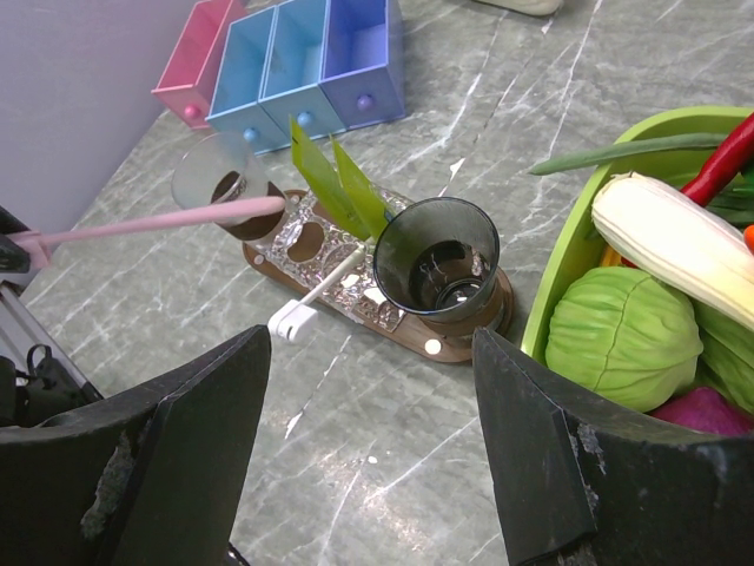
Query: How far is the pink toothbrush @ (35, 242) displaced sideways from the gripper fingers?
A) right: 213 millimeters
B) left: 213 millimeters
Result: B) left: 213 millimeters
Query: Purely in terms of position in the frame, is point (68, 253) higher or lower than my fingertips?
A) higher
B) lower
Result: A) higher
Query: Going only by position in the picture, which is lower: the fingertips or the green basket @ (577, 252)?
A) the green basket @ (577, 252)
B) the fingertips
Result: B) the fingertips
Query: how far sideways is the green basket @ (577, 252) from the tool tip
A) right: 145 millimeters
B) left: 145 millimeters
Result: A) right: 145 millimeters
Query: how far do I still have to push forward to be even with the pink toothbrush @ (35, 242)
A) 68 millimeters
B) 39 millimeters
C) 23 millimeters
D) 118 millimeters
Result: D) 118 millimeters
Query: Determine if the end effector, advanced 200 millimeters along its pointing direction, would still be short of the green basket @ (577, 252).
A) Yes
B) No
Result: B) No
